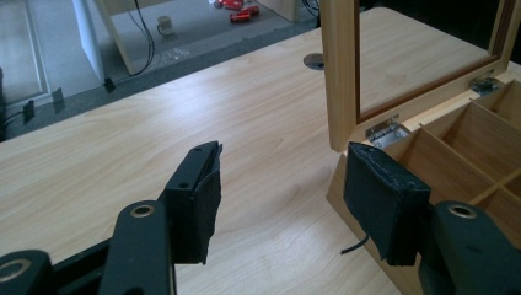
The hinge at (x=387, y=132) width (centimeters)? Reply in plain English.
Just about 1.8 centimeters.
